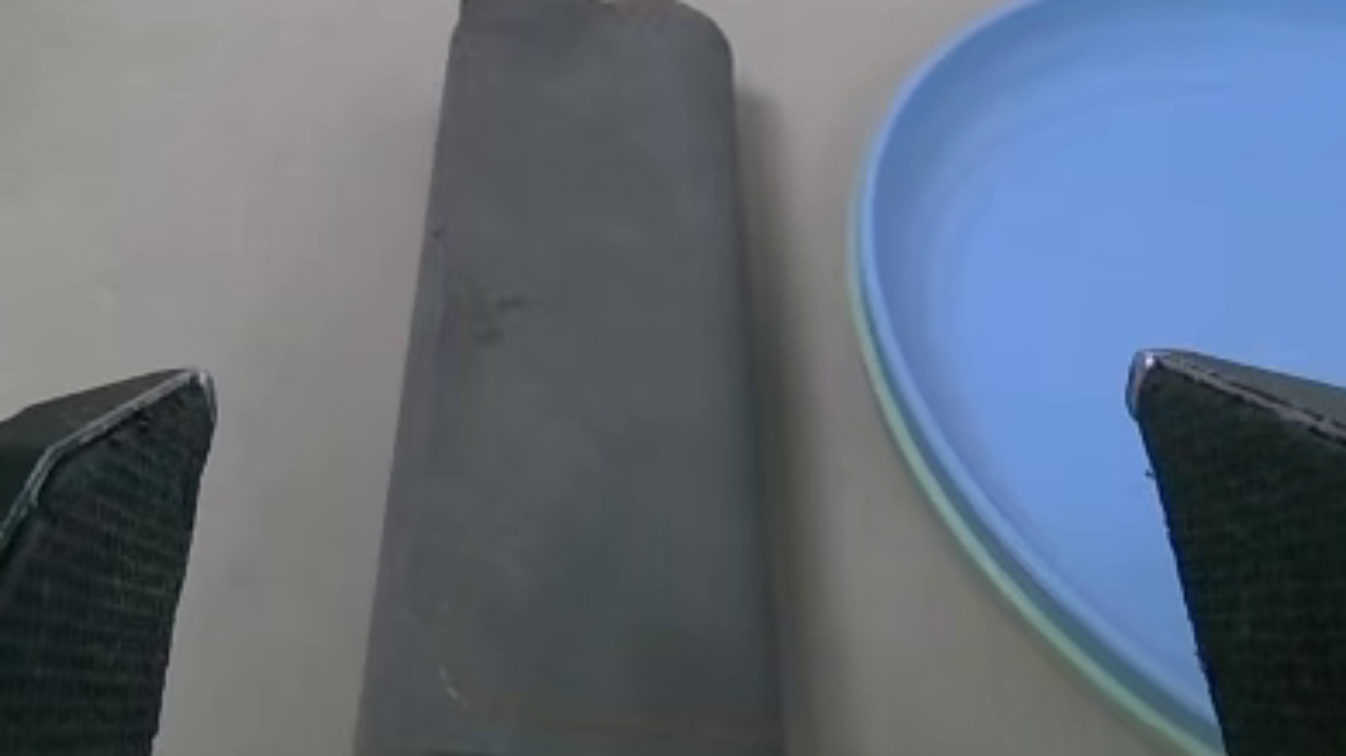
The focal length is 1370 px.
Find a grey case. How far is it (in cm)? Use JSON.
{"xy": [574, 630], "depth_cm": 19.6}
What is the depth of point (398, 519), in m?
0.207
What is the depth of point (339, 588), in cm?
22.2
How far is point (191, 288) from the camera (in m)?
0.258
